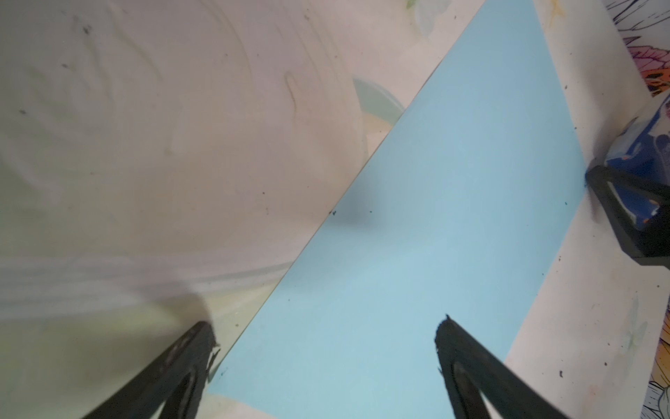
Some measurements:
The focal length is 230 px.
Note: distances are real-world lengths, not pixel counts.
(1) Tell me the distance between pixel <216, 186> and pixel <239, 33>. Answer in a sentence.
Solution: The direct distance between pixel <216, 186> and pixel <239, 33> works out to 57 millimeters.
(2) If you measured from the camera, would pixel <216, 186> or pixel <320, 392> be closer? Answer in a sentence.
Solution: Depth-wise, of pixel <216, 186> and pixel <320, 392>, the nearer is pixel <216, 186>.
(3) Find the depth of pixel <143, 118>. Answer in a sentence.
Solution: Measured from the camera, pixel <143, 118> is 82 millimeters away.
